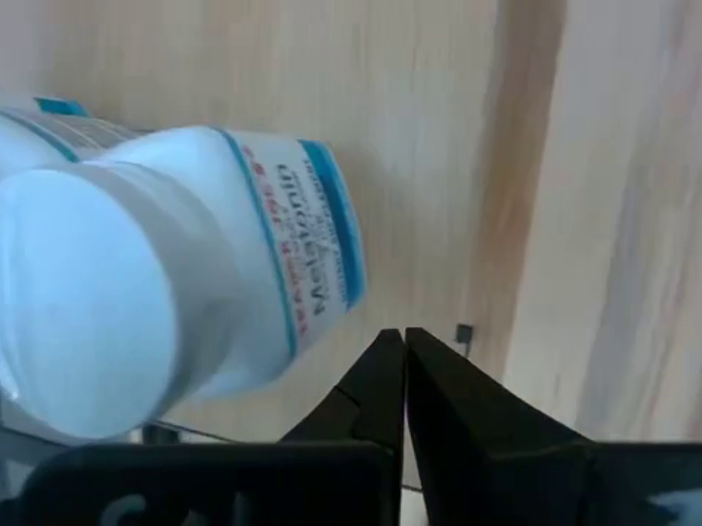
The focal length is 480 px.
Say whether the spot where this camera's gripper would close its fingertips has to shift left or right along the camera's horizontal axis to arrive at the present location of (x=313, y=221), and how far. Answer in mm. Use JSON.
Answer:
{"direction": "left", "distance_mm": 20}

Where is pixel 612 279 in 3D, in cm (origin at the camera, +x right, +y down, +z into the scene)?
(14.3, 0.9, 25.6)

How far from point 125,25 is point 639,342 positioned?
0.37m

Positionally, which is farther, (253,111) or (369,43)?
(253,111)

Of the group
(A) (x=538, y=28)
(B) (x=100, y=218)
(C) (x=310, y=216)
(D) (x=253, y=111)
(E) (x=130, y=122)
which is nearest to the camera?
(B) (x=100, y=218)

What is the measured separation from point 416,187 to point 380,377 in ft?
0.69

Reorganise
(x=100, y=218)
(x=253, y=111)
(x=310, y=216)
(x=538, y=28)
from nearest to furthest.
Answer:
(x=100, y=218) < (x=310, y=216) < (x=538, y=28) < (x=253, y=111)

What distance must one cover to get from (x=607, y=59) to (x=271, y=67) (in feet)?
0.61

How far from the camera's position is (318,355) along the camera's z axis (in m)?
0.32

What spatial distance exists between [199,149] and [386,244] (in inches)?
8.39

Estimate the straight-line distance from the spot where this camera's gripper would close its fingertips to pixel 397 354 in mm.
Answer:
20

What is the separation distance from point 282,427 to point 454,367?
0.28m

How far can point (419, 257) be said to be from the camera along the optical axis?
284 mm

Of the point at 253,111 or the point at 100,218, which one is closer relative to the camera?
the point at 100,218

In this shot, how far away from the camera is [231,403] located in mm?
345

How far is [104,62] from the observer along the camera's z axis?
320mm

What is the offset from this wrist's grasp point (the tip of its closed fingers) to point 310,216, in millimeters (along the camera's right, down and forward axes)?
(-20, -30, -6)

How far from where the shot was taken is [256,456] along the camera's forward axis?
0.04 m

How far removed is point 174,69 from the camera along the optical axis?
30.6 centimetres

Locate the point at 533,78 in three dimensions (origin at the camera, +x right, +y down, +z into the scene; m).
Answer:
(0.096, -0.098, 0.248)

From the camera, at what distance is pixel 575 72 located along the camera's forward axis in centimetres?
24.2

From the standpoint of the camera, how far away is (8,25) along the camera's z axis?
33.8cm

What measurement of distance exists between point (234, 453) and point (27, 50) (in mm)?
409

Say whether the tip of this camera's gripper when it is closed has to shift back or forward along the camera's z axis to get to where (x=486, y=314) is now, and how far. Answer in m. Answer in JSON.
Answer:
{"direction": "forward", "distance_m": 0.170}

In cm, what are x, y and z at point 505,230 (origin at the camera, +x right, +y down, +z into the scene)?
(8.7, -1.9, 26.7)

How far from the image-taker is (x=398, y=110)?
0.27 m

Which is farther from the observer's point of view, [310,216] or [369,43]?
[369,43]
